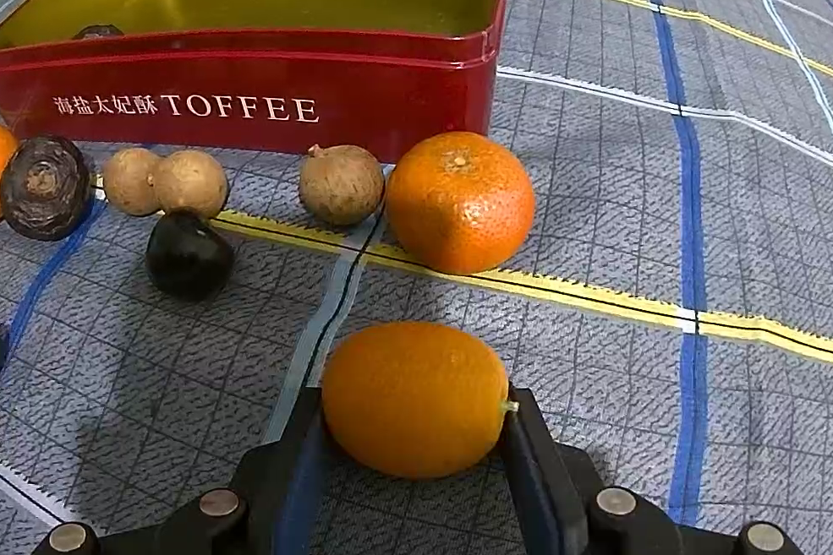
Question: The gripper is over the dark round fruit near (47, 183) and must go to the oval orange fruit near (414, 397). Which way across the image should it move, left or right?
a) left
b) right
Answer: b

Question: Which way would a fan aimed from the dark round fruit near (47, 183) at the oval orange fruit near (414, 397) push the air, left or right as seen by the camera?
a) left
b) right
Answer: b

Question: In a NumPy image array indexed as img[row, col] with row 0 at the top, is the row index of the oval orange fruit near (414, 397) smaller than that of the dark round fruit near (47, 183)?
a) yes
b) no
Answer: b

